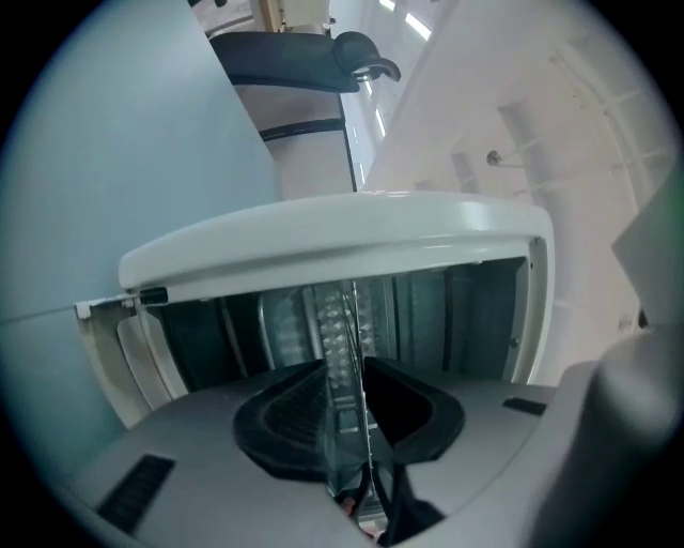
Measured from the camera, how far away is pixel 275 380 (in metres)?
0.063

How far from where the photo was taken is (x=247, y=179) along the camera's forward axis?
23.7 cm

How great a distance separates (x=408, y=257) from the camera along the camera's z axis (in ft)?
0.170

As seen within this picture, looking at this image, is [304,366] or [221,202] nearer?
[304,366]

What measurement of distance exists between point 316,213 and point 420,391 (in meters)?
0.072

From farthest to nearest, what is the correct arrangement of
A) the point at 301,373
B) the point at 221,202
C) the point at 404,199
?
the point at 221,202 → the point at 301,373 → the point at 404,199

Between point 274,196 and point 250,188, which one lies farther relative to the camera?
point 274,196

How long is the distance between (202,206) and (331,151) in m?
0.475

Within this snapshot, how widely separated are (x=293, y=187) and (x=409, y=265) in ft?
1.684

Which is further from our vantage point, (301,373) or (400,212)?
(301,373)

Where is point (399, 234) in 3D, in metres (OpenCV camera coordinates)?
(0.017, -0.013, 0.047)

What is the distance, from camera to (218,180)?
15.7cm

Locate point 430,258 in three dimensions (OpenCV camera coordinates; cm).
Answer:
(3.1, -0.7, 5.2)

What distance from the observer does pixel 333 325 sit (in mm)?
298

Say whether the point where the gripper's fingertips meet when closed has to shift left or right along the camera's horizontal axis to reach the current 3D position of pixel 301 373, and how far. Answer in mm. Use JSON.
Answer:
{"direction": "left", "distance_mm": 30}

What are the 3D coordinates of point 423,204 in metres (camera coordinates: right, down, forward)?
(0.026, -0.023, 0.046)

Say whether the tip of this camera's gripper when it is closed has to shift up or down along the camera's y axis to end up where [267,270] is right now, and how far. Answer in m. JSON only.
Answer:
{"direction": "up", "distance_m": 0.056}

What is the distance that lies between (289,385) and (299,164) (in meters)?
0.573

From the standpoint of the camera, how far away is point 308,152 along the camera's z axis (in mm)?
443

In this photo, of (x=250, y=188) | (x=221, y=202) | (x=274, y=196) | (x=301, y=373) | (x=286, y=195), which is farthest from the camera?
(x=286, y=195)

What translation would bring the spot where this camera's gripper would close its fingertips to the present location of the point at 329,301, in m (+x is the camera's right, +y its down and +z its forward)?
(-0.033, -0.010, 0.184)

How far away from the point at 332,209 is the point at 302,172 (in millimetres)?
524

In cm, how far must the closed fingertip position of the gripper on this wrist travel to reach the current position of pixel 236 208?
25.0

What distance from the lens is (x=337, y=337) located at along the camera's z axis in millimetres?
298

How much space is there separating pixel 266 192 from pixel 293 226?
0.379 m

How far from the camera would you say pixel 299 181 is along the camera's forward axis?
1.473 feet

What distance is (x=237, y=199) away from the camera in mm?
208
